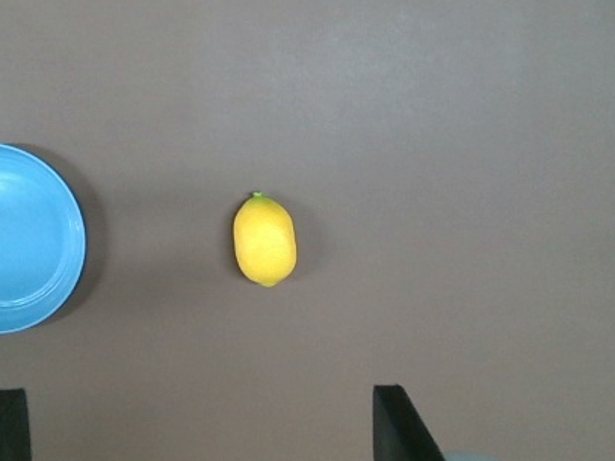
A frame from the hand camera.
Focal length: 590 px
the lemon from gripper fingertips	15.0 inches.
